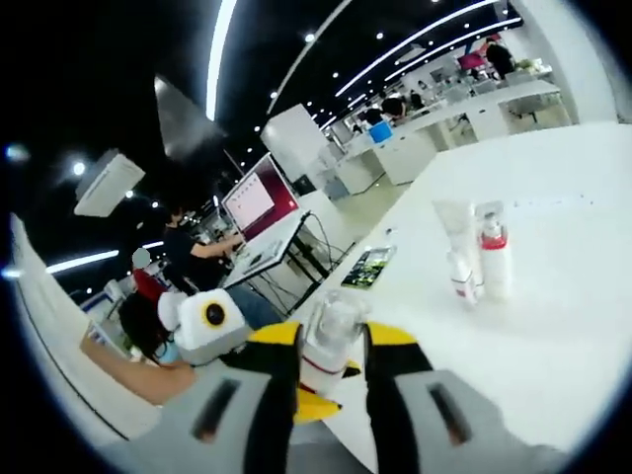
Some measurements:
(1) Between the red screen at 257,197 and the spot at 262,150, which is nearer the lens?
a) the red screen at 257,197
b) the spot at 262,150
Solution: a) the red screen at 257,197
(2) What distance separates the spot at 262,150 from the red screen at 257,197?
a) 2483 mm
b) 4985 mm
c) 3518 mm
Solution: b) 4985 mm
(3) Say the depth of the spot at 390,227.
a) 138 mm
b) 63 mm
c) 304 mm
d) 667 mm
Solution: d) 667 mm
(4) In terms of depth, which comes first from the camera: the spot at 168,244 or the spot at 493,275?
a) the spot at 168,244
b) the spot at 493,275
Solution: b) the spot at 493,275
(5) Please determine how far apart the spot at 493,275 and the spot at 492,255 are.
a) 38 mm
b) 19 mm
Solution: a) 38 mm
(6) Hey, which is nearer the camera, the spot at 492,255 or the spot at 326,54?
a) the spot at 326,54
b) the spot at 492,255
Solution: b) the spot at 492,255
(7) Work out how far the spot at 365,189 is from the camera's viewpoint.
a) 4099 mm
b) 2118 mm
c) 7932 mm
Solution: a) 4099 mm
